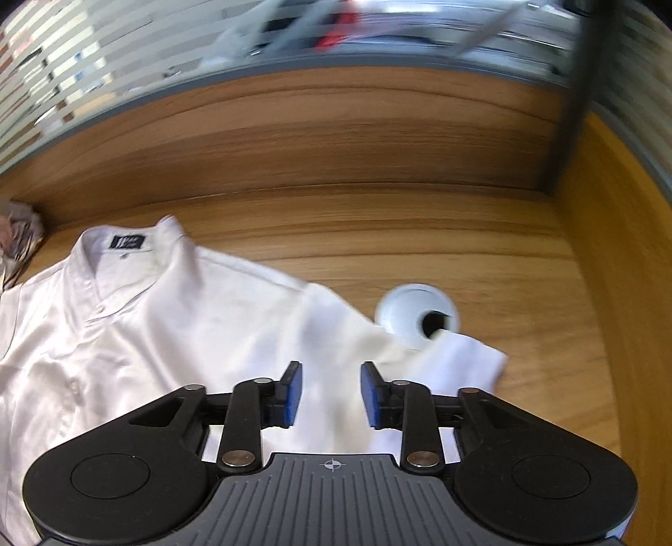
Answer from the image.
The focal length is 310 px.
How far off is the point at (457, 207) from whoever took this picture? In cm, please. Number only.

27.5

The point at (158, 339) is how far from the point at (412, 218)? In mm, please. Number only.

240

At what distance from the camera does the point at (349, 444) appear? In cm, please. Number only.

16.5

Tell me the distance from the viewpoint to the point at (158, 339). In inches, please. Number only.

8.8

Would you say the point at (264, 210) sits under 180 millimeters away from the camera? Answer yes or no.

No.

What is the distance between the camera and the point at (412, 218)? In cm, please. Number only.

27.2

